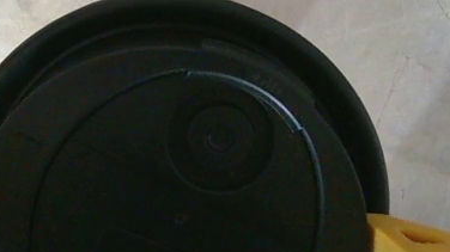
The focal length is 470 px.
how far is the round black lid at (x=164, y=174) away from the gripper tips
The gap between the jaw tips and the round black lid at (x=164, y=174) is about 21 millimeters.
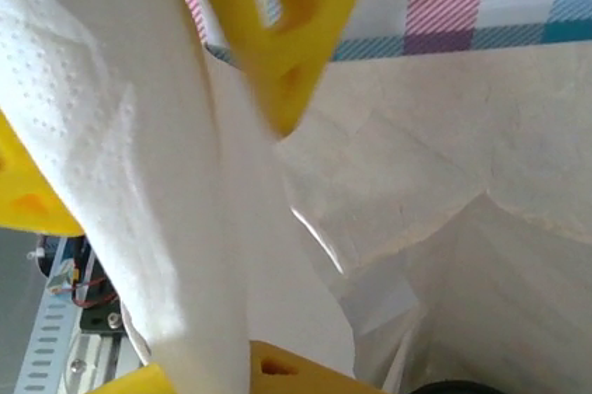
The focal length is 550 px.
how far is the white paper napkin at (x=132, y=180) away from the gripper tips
The gap between the jaw tips and the white paper napkin at (x=132, y=180) is about 47 millimeters.
